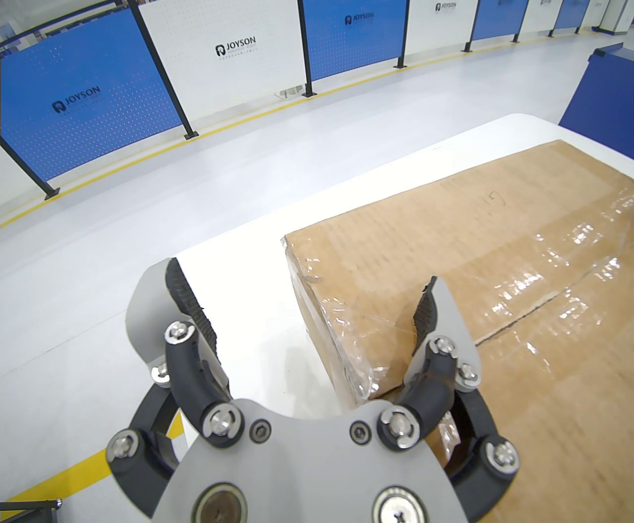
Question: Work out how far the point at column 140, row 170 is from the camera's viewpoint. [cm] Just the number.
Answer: 205.3

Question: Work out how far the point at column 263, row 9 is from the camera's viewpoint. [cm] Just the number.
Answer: 204.7

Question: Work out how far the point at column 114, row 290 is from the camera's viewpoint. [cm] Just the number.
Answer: 124.3

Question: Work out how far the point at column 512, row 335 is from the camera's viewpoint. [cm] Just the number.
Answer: 10.6

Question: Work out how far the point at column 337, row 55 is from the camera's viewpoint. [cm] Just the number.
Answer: 265.0

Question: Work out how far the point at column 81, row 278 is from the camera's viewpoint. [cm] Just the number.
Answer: 132.0

